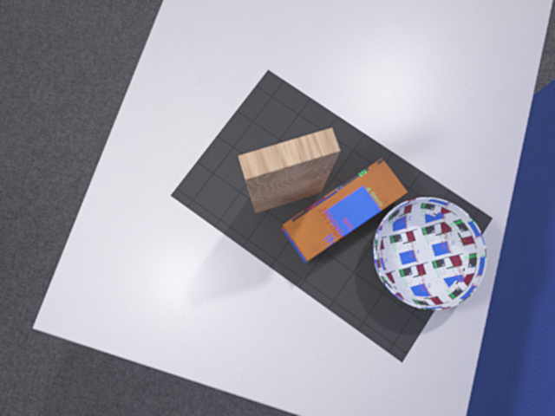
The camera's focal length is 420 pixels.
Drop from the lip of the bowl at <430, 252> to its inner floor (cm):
5.2
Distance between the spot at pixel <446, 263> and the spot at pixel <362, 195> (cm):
17.4
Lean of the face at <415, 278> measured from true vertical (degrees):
90
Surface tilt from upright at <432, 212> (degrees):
39
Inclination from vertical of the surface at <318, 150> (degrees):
90
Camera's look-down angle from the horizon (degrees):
80
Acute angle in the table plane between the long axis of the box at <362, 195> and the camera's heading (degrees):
55
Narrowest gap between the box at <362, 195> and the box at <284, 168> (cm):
1.4
